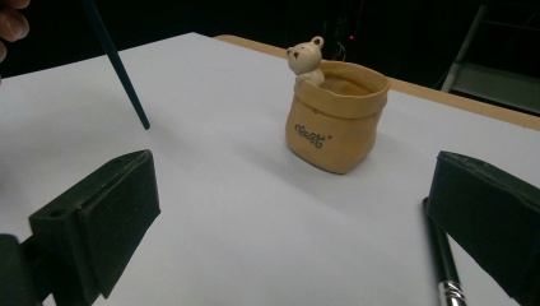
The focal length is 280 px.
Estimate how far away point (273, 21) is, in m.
1.531
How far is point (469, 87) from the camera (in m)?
1.411
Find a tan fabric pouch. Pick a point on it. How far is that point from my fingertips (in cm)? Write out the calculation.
Where the fingertips would meet: at (291, 168), depth ~ 11.2 cm
Tan fabric pouch: at (336, 110), depth ~ 21.2 cm
Ahead = object depth - fingertip depth = 21.2 - 11.2 = 10.0 cm
Right of the fingertips ~ 4.3 cm
Down from the fingertips ~ -3.9 cm
Straight-line distance = sqrt(ahead**2 + right**2 + down**2) = sqrt(10.0**2 + 4.3**2 + (-3.9)**2) = 11.6 cm
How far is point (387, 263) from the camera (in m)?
0.181
